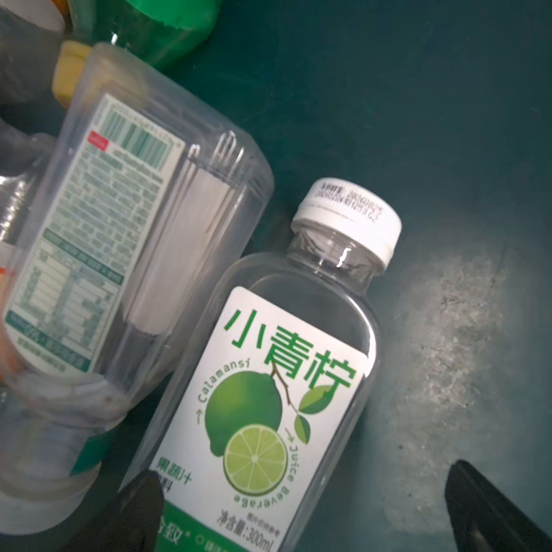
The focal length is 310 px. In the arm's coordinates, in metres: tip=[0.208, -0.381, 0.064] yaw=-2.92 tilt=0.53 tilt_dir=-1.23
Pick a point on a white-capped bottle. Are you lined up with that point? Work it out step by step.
White-capped bottle: pixel (259, 409)
Where the gripper would land: (297, 462)
Offset right in the picture ≈ -0.013 m
Offset up in the picture ≈ 0.016 m
Picture right, in the arm's axes = (cos(yaw), sin(yaw)) = (cos(-2.92), sin(-2.92)) = (-0.976, -0.220)
Picture up, in the arm's axes = (-sin(yaw), cos(yaw)) = (0.220, -0.976)
Move = offset right × picture right + offset up × picture up = -0.013 × (-0.976, -0.220) + 0.016 × (0.220, -0.976) = (0.016, -0.013) m
New position = tip + move = (0.208, -0.381) + (0.016, -0.013) = (0.224, -0.394) m
Length of the move = √(0.016² + (-0.013)²) = 0.021 m
Lined up (within 0.02 m)? 0.021 ≥ 0.02, so no
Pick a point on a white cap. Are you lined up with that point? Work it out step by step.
White cap: pixel (339, 204)
Where the gripper would land: (297, 462)
Offset right in the picture ≈ 0.014 m
Offset up in the picture ≈ 0.082 m
Picture right, in the arm's axes = (cos(yaw), sin(yaw)) = (cos(-2.92), sin(-2.92)) = (-0.976, -0.220)
Picture up, in the arm's axes = (-sin(yaw), cos(yaw)) = (0.220, -0.976)
Move = offset right × picture right + offset up × picture up = 0.014 × (-0.976, -0.220) + 0.082 × (0.220, -0.976) = (0.004, -0.083) m
New position = tip + move = (0.208, -0.381) + (0.004, -0.083) = (0.212, -0.464) m
Length of the move = √(0.004² + (-0.083)²) = 0.083 m
Lined up (within 0.02 m)? 0.083 ≥ 0.02, so no
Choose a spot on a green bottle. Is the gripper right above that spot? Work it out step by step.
Green bottle: pixel (158, 29)
Where the gripper would land: (297, 462)
Offset right in the picture ≈ -0.054 m
Offset up in the picture ≈ 0.152 m
Picture right, in the arm's axes = (cos(yaw), sin(yaw)) = (cos(-2.92), sin(-2.92)) = (-0.976, -0.220)
Picture up, in the arm's axes = (-sin(yaw), cos(yaw)) = (0.220, -0.976)
Move = offset right × picture right + offset up × picture up = -0.054 × (-0.976, -0.220) + 0.152 × (0.220, -0.976) = (0.086, -0.136) m
New position = tip + move = (0.208, -0.381) + (0.086, -0.136) = (0.294, -0.517) m
Length of the move = √(0.086² + (-0.136)²) = 0.161 m
Lined up (within 0.02 m)? 0.161 ≥ 0.02, so no
